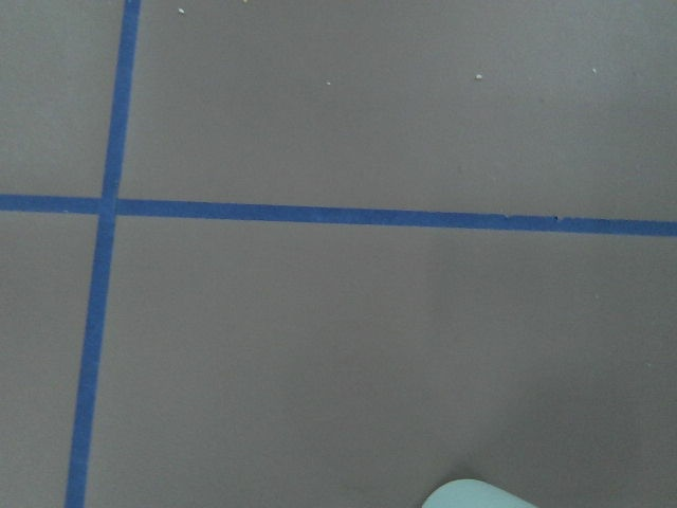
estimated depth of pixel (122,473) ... 263 mm.
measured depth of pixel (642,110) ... 312 mm.
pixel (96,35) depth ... 295 mm.
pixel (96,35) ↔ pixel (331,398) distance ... 257 mm.
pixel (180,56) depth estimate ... 297 mm.
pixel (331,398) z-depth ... 275 mm.
